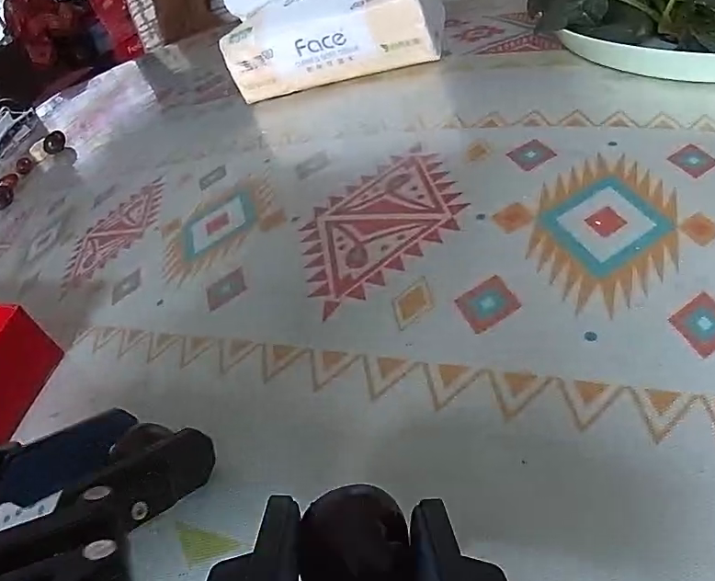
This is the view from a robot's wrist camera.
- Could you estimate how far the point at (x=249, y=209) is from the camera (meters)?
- 0.285 m.
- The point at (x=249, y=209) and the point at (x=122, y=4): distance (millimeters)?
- 2858 mm.
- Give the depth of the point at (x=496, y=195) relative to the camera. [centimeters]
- 22.4 cm.
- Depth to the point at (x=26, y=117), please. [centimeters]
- 84.6 cm.
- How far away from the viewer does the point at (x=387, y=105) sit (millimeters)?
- 318 mm.
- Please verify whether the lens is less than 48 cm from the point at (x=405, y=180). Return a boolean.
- True
